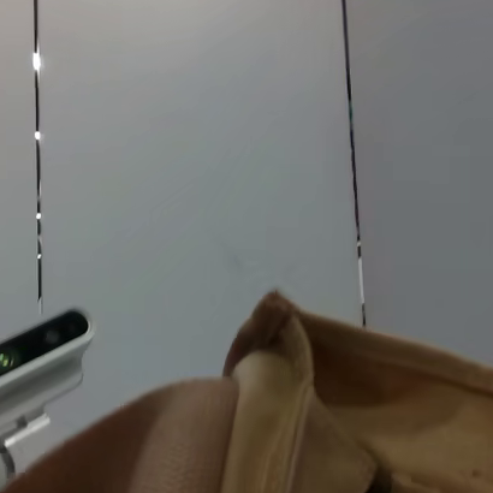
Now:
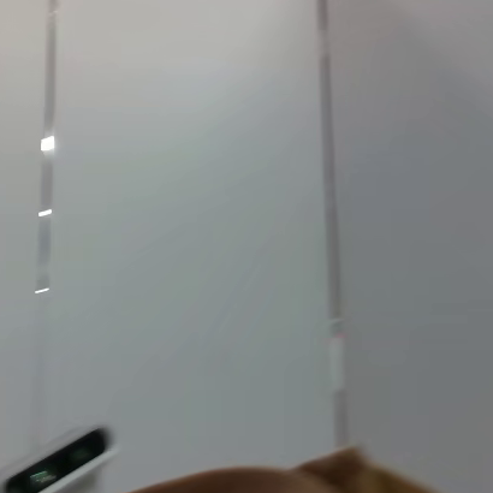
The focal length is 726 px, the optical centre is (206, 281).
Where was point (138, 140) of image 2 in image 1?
[139, 39]
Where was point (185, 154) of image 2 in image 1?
[190, 54]
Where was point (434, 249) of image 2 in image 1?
[463, 145]
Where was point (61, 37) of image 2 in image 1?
out of view
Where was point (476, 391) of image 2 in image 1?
out of view
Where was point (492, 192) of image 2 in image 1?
out of view
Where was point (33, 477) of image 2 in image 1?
out of view
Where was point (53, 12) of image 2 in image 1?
out of view
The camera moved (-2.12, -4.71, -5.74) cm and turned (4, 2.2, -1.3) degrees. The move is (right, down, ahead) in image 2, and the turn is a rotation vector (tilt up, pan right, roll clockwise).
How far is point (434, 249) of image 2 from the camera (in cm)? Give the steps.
In image 1: (463, 145)
Lens distortion: small
With the camera's turn undone = (463, 145) rotated by (-4, -2.2, 1.3) degrees = (432, 204)
Parallax in y = 204 - 249 = -45 px
Pixels from centre = 204 - 281 = -77 px
Depth = (focal length * move down - pixels from centre * move ahead) / parallax = (726 * (-4.71) - (-77) * (-5.74)) / (-45) = (-3419.46 - 441.98) / (-45) = -3861.44 / (-45) = 85.8 cm
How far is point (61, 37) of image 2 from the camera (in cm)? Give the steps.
In image 1: out of view, so can't triangulate
Depth ~ 96.3 cm
